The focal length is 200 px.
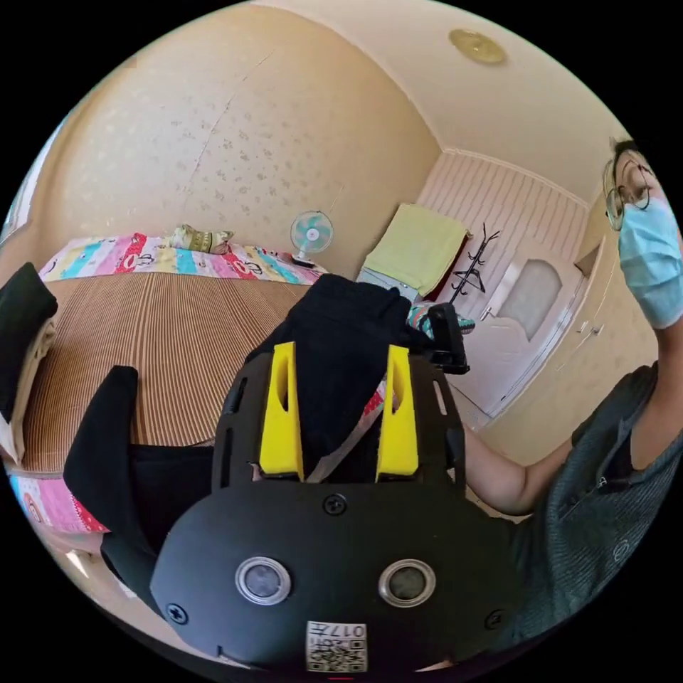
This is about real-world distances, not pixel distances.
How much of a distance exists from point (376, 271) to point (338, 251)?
25.08 inches

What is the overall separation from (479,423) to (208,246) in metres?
3.556

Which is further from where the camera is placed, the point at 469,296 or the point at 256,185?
the point at 469,296

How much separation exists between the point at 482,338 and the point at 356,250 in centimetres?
217.4

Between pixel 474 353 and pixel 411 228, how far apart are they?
199.0cm

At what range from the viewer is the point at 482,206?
206.8cm

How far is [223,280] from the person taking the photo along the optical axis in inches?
39.56

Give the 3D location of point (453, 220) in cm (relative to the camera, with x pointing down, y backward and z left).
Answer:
(-175.2, -217.9, -147.9)

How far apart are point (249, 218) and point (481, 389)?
3566mm

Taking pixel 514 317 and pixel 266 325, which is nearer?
pixel 266 325

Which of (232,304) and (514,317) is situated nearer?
(232,304)

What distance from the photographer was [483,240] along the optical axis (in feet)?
7.053

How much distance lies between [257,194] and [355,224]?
4.521 ft

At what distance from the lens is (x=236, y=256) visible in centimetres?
145.0

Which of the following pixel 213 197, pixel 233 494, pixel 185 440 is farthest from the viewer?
pixel 213 197

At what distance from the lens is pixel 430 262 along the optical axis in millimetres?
2376

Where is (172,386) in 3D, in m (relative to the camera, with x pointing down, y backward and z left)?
(0.095, -0.392, 0.434)

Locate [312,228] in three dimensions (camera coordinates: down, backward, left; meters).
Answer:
(-1.188, -1.777, 0.321)

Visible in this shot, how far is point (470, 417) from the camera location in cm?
228.2

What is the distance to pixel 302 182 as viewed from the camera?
66.01 inches

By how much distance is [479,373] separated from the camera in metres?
2.475

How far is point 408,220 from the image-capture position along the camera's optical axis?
8.260 ft

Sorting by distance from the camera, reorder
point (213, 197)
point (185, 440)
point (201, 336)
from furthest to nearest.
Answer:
point (213, 197) → point (201, 336) → point (185, 440)
